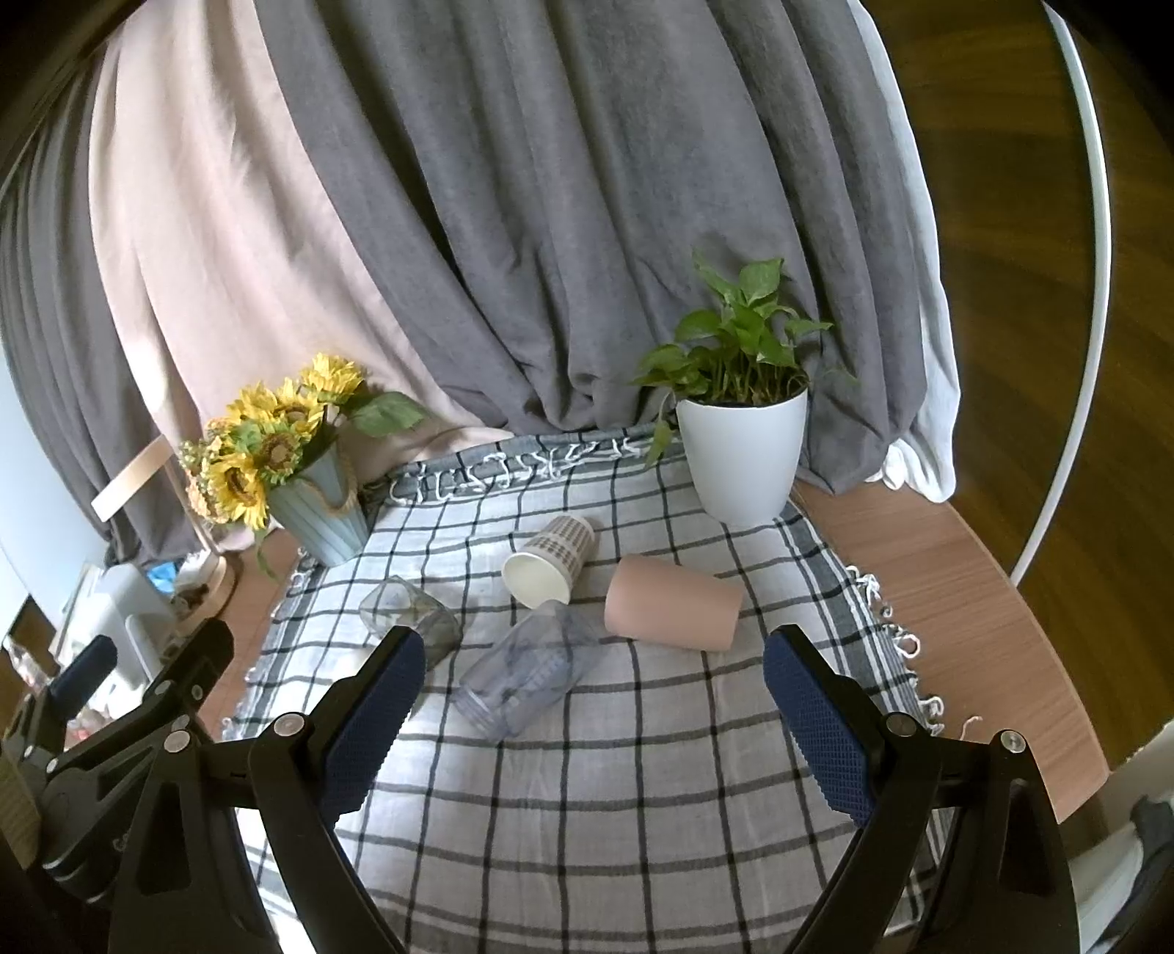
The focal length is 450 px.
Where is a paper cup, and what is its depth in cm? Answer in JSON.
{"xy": [544, 571], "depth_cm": 41.3}
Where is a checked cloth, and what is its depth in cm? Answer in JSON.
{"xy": [658, 813], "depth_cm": 26.4}
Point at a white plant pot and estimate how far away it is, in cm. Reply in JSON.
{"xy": [743, 452], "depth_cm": 41.1}
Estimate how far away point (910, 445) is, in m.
0.462
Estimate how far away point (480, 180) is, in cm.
40.1
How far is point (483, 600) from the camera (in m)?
0.471
